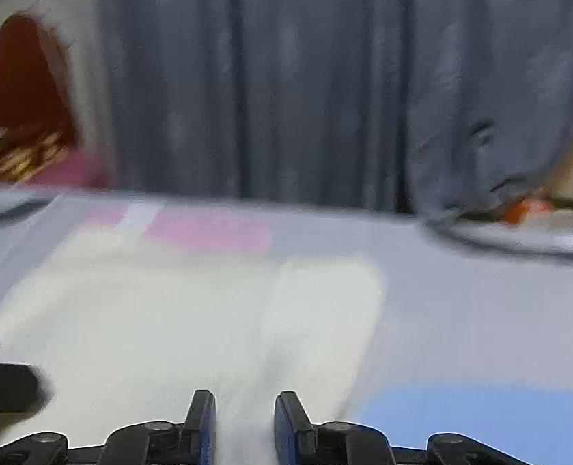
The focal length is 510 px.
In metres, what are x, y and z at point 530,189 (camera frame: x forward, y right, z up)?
(1.053, 0.555, 0.108)

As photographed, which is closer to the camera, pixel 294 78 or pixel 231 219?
pixel 231 219

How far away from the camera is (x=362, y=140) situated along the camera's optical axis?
3.964 ft

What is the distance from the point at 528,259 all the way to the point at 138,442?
30.6 centimetres

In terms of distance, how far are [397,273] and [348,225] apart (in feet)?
0.228

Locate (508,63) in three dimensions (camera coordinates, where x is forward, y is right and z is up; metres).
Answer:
(0.973, 0.480, 0.371)

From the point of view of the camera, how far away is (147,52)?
1.166 metres

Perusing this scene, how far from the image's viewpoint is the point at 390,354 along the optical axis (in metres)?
0.243

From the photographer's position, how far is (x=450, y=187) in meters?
1.114

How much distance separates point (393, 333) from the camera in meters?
0.257

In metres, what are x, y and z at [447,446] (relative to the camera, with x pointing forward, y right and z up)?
(0.085, 0.031, -0.039)

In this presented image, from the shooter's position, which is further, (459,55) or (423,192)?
(423,192)

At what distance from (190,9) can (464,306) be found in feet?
3.408

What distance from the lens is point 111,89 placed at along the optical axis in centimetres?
123.2

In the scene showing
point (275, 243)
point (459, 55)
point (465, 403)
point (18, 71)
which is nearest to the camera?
point (465, 403)

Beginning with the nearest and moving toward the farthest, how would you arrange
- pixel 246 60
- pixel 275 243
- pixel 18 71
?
1. pixel 275 243
2. pixel 246 60
3. pixel 18 71

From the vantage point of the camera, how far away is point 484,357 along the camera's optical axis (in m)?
0.238

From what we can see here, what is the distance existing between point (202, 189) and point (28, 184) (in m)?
0.454

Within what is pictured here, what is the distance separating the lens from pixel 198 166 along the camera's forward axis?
49.62 inches

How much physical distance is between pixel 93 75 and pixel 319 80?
612mm

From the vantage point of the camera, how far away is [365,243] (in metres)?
0.340

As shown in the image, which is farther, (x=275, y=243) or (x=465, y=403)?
(x=275, y=243)

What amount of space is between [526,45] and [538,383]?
95.8 centimetres
